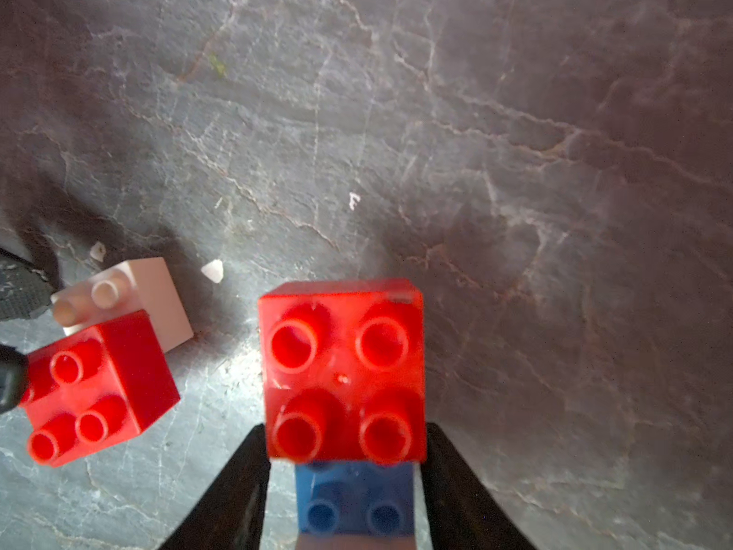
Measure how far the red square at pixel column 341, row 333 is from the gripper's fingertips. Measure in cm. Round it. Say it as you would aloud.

Five centimetres

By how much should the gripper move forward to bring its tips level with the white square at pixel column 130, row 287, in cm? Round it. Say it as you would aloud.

Three centimetres

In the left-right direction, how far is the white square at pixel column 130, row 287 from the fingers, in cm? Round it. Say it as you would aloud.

Seven centimetres left

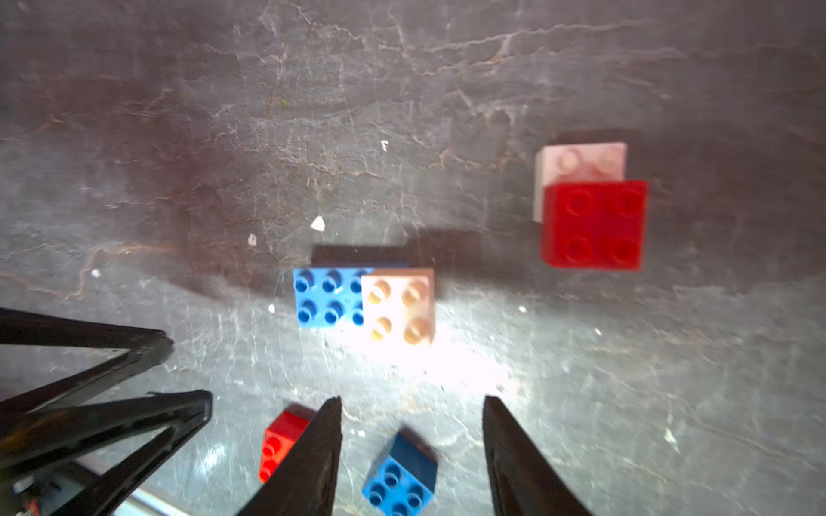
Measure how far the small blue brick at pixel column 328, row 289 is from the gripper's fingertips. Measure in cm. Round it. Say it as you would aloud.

Eight centimetres

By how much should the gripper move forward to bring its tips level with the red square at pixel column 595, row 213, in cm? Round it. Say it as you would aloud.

Four centimetres

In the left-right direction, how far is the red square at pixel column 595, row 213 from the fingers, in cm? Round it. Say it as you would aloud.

Seven centimetres right

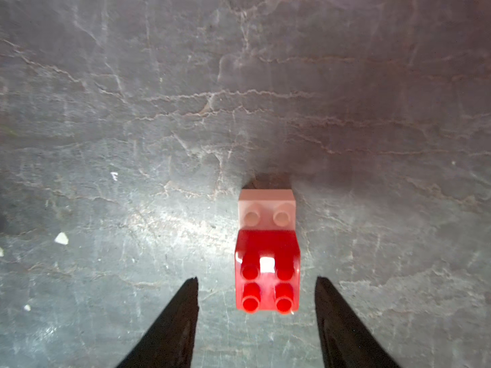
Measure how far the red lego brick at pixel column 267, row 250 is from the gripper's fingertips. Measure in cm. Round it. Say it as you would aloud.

Two centimetres

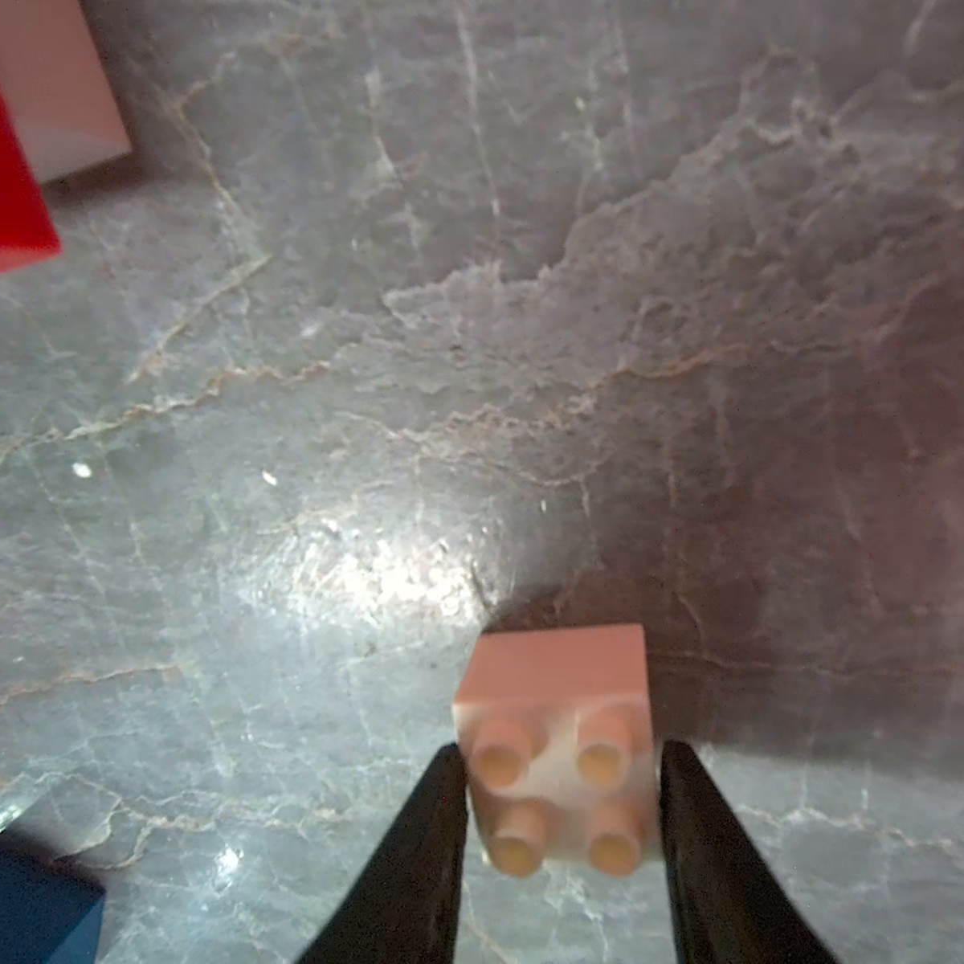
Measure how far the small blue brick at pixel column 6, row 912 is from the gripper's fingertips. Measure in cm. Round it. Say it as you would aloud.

Fourteen centimetres

